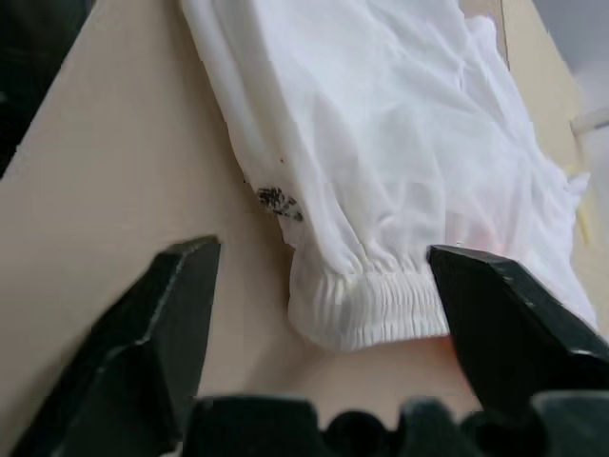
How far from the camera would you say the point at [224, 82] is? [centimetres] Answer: 12.5 cm
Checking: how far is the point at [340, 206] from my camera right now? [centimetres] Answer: 12.3 cm
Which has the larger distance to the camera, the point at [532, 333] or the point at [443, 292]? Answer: the point at [443, 292]
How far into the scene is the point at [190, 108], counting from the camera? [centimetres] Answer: 12.7 cm
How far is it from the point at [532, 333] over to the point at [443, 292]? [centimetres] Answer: 3.1 cm
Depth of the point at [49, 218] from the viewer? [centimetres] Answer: 9.4 cm
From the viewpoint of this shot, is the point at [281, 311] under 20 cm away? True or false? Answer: true
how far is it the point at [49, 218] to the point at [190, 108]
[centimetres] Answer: 5.7 cm
